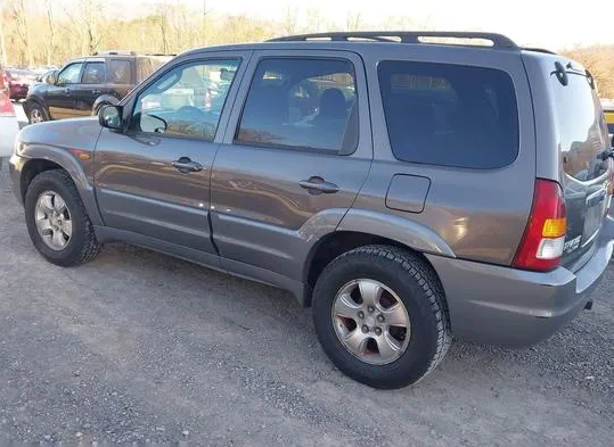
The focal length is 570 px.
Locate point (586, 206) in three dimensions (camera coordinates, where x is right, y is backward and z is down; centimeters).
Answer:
(143, -288, -9)

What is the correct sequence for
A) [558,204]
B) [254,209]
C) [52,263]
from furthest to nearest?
[52,263], [254,209], [558,204]

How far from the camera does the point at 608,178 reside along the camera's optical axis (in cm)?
340

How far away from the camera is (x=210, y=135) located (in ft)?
12.1

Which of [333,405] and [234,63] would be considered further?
[234,63]

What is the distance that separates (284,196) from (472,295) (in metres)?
1.19

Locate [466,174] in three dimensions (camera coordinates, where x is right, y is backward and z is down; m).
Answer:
(0.76, -2.70, -0.23)

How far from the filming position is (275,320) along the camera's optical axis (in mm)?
3884

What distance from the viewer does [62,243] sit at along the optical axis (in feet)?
15.2

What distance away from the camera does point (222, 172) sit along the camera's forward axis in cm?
354

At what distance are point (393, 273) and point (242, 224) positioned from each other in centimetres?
108

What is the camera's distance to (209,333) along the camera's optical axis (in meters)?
3.65

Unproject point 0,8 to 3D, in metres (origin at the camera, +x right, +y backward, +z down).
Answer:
(-24.38, -46.72, -17.13)

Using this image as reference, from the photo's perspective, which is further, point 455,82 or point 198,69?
point 198,69

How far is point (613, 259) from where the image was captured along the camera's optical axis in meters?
5.37

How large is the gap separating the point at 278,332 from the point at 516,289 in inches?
64.2

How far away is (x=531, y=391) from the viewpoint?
3.13 m

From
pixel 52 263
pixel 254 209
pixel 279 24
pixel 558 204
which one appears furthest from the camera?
pixel 279 24

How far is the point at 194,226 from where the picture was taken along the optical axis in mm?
3800

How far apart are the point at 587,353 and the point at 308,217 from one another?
1978 millimetres

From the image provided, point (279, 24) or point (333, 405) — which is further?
point (279, 24)

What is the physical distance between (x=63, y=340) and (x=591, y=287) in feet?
10.1

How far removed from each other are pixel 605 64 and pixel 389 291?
1234 inches
